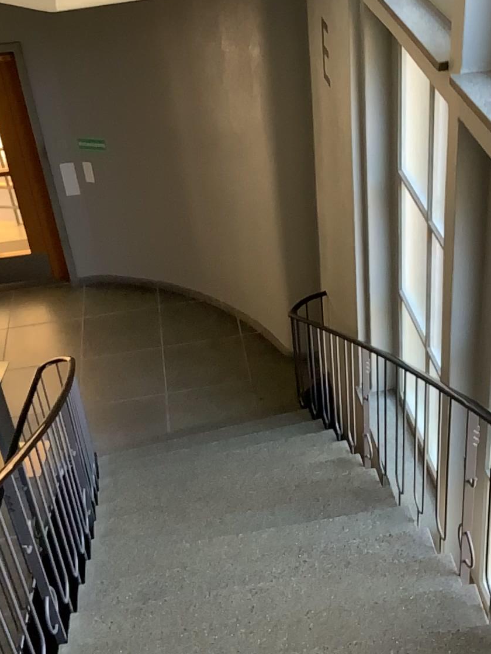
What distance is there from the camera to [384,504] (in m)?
4.88

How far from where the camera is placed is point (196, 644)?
3469 millimetres

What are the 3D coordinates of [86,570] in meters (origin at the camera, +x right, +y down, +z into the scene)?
(-0.73, 1.12, 4.39)

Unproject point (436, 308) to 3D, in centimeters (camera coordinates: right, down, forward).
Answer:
(88, -9, 424)

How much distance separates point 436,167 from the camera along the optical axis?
3.93 meters

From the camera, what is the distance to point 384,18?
4.41m

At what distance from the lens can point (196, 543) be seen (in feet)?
15.1

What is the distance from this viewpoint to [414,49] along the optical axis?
4.06 m

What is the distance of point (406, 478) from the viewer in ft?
15.5

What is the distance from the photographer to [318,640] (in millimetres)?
3409

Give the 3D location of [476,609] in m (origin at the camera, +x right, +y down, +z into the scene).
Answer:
(0.88, 1.07, 3.52)

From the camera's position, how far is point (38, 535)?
355 centimetres
